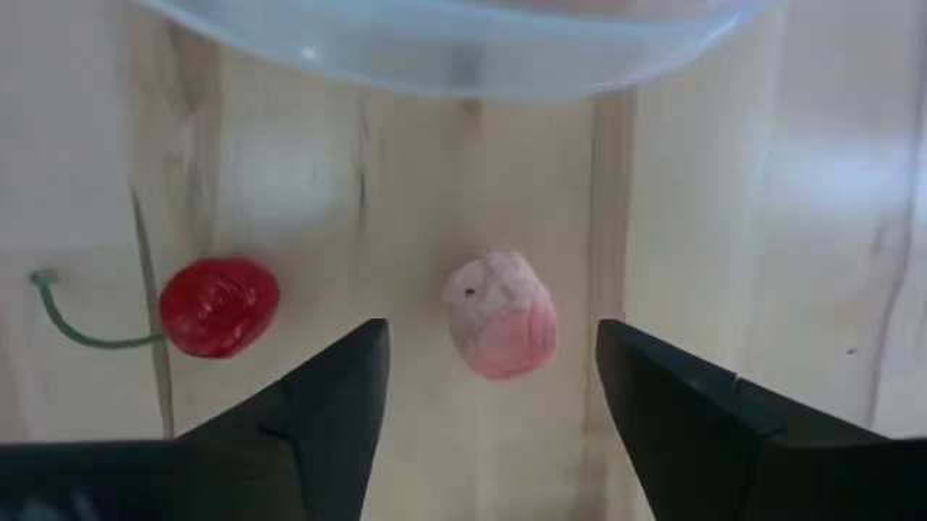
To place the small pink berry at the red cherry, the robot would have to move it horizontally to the left in the image.
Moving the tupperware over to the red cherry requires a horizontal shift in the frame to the left.
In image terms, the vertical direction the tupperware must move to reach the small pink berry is down.
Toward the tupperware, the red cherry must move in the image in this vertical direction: up.
